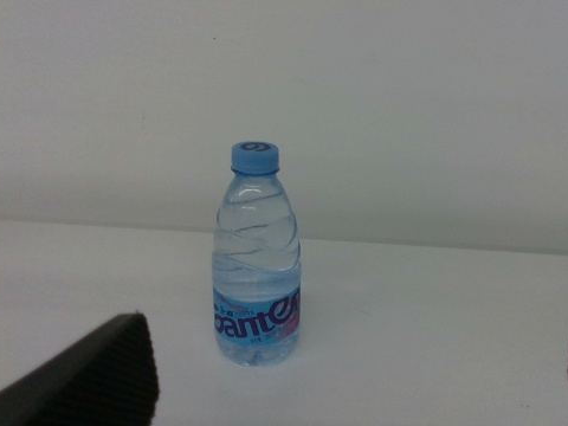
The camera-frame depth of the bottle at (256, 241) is 36 cm.
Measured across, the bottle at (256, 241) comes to 6 cm.
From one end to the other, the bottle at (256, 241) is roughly 16 cm.
